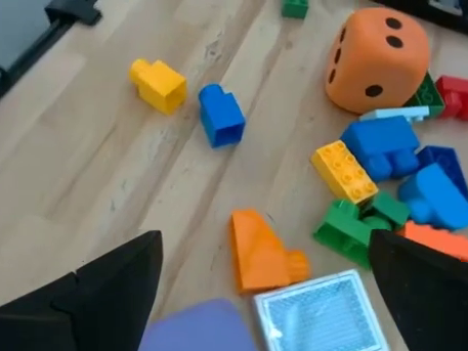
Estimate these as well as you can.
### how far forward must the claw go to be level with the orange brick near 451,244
~15.1 centimeters.

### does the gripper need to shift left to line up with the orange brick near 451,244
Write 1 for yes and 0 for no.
0

